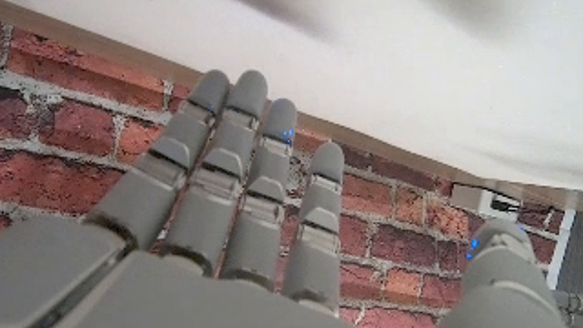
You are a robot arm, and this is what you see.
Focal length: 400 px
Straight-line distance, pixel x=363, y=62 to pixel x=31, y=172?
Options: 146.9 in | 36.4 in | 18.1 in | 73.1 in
18.1 in
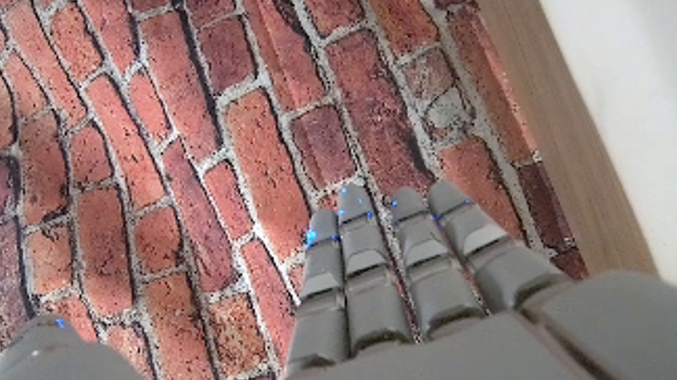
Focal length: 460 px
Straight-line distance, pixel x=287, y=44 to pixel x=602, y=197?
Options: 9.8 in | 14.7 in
14.7 in
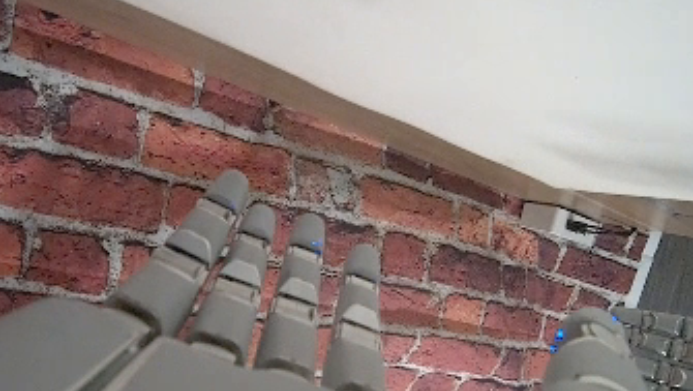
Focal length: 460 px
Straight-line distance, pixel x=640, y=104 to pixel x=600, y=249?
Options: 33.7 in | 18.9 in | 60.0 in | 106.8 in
33.7 in
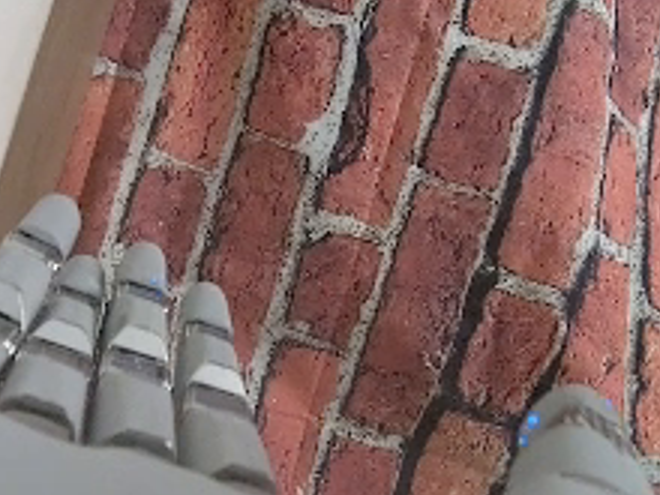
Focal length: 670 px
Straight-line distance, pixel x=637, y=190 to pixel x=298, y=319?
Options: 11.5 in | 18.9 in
11.5 in
